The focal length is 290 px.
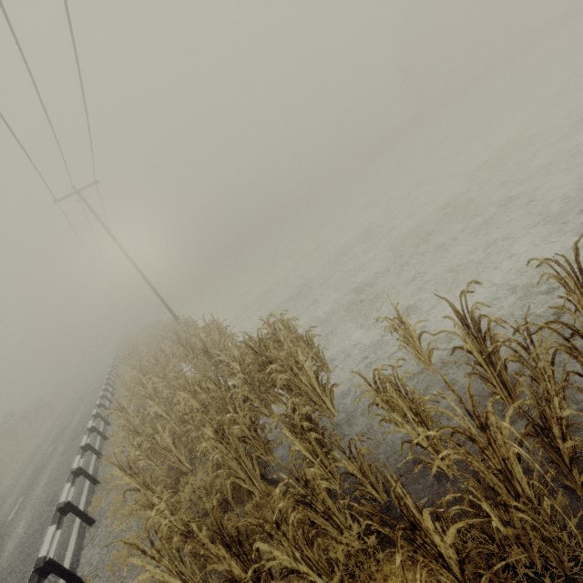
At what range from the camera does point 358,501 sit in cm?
412

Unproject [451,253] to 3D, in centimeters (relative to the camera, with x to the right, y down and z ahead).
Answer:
(462, -109, 842)

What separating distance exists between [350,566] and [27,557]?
10.1 m

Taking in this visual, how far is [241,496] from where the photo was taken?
5312mm

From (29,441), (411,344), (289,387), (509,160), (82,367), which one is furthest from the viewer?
(82,367)

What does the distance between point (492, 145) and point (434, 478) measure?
1747cm

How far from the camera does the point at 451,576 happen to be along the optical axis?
2.22m

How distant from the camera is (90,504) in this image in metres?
8.64

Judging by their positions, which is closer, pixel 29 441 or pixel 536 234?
pixel 536 234

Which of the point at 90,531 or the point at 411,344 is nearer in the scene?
the point at 411,344

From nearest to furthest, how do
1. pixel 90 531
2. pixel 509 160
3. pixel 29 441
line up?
pixel 90 531 → pixel 509 160 → pixel 29 441

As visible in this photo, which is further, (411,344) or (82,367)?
(82,367)

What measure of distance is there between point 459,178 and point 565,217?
27.1 feet

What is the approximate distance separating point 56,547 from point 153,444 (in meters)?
4.31

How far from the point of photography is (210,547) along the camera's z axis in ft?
9.84

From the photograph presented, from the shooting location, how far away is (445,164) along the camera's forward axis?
18078 mm

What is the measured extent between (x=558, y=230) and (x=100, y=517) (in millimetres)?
13202

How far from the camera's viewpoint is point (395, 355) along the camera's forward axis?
20.5ft

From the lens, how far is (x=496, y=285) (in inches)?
243

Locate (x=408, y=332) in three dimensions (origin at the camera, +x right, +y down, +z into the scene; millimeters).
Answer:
(2009, 711, 5004)

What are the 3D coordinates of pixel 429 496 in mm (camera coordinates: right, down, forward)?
(1724, 2554, 3641)

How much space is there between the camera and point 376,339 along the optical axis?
7.18m
